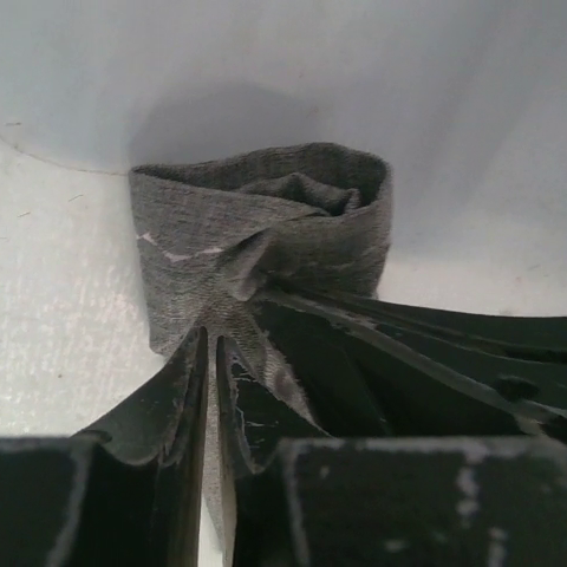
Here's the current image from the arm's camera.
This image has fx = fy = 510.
**Q: how far are the fingertips from the grey woven cloth napkin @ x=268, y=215 (cm)? Digits only.**
4.3

